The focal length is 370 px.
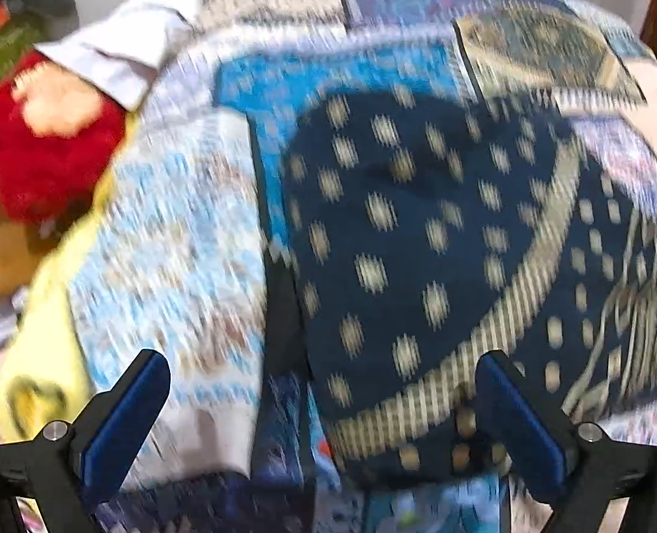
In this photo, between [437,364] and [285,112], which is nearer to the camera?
[437,364]

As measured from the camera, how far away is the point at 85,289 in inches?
6.64

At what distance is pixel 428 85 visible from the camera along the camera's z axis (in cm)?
33.0

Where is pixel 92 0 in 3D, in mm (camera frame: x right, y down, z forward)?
(-959, -1069, 951)

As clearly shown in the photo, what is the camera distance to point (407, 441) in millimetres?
130

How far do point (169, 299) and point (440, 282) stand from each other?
0.135m

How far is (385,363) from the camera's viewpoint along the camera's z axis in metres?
0.138

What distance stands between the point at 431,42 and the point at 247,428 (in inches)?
15.74

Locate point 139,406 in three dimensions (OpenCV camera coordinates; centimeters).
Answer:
(-5.1, 3.9, 8.5)

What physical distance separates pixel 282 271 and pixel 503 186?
12.7 centimetres

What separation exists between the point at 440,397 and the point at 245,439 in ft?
0.325

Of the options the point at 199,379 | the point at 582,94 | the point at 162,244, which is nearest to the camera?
the point at 199,379

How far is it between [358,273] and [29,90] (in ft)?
1.451

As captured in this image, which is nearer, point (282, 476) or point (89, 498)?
point (89, 498)

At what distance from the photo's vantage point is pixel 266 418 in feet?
0.563

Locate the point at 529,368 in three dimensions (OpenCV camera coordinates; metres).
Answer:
(0.080, 0.042, 0.127)

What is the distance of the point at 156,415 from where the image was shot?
3.71 inches

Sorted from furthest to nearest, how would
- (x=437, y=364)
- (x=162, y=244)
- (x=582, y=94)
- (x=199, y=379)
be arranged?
(x=582, y=94) → (x=162, y=244) → (x=199, y=379) → (x=437, y=364)

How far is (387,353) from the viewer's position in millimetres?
138

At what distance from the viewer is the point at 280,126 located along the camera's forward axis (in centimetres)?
28.1

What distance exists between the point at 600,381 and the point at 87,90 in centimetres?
51.4

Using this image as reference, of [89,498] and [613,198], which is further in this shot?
[613,198]

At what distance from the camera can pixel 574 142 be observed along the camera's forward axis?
19.7cm
